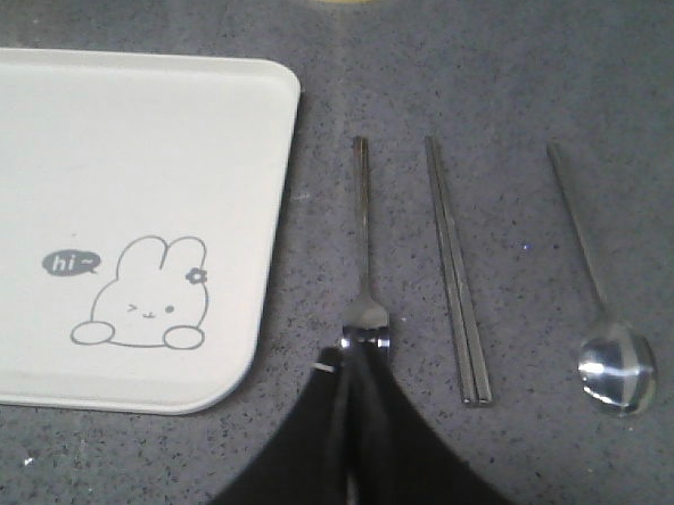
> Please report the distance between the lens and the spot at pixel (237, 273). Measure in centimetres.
31.4 centimetres
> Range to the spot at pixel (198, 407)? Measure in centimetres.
26.3 centimetres
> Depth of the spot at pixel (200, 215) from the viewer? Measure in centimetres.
33.9 centimetres
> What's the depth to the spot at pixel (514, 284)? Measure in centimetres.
31.1 centimetres
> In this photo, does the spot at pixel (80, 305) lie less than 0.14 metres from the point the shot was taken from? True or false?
false
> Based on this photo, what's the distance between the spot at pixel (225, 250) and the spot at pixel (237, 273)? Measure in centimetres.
1.8 centimetres
